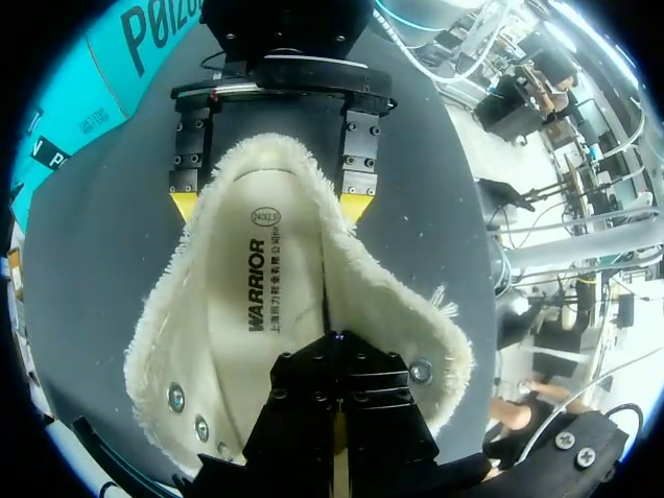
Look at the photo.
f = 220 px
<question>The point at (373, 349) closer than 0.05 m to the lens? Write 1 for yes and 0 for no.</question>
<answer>0</answer>
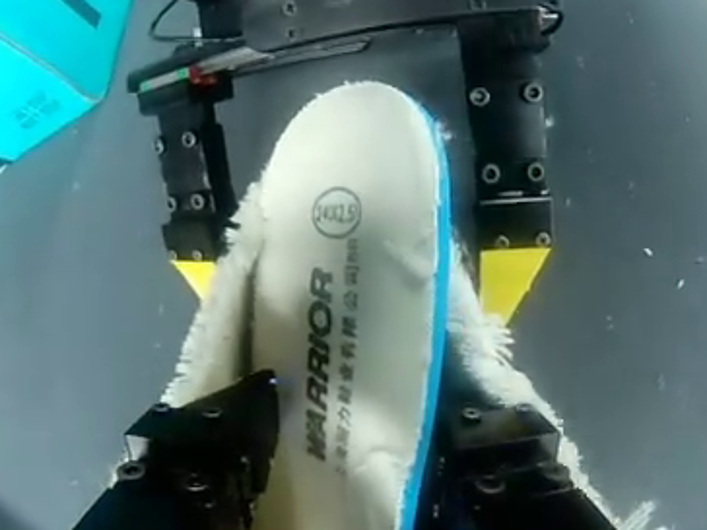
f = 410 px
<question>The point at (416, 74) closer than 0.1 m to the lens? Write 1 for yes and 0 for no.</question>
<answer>0</answer>
